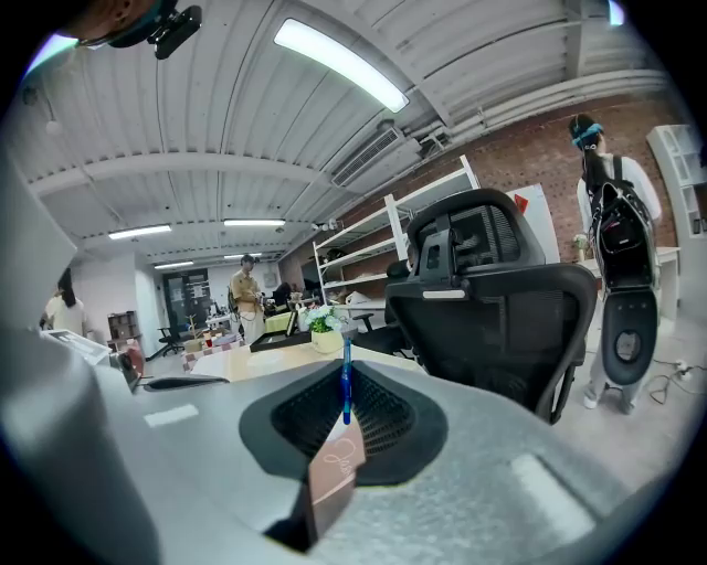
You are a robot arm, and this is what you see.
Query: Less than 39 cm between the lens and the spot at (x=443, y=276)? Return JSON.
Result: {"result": true}
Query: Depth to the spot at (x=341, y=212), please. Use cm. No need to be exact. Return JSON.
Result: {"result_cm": 352}
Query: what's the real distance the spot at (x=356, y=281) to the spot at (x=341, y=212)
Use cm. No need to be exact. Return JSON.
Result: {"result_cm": 178}
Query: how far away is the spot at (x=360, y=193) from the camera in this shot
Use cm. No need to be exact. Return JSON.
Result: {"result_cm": 294}
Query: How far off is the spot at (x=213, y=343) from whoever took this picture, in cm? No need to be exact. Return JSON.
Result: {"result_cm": 130}
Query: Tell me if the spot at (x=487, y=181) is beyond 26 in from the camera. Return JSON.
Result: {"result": true}
